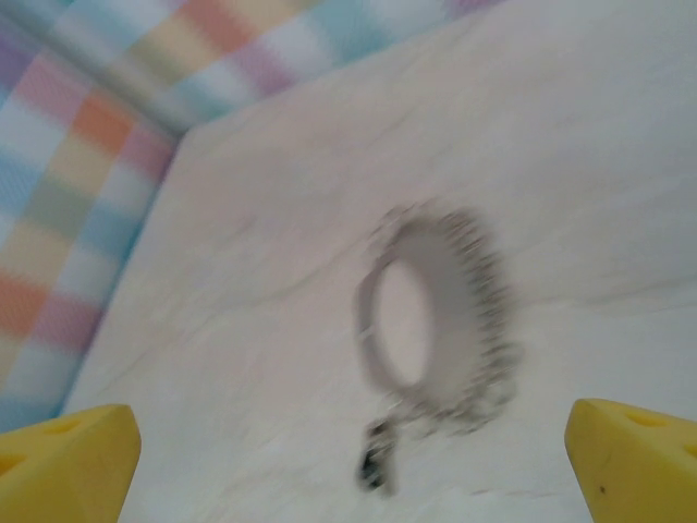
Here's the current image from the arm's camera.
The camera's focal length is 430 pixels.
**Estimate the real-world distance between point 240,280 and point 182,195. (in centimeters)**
Roughly 29 cm

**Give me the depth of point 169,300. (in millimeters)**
Roughly 603 mm

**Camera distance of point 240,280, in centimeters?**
Roughly 52 cm

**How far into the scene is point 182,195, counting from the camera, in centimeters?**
Roughly 72 cm

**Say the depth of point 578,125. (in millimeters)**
Roughly 335 mm

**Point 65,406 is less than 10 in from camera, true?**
No

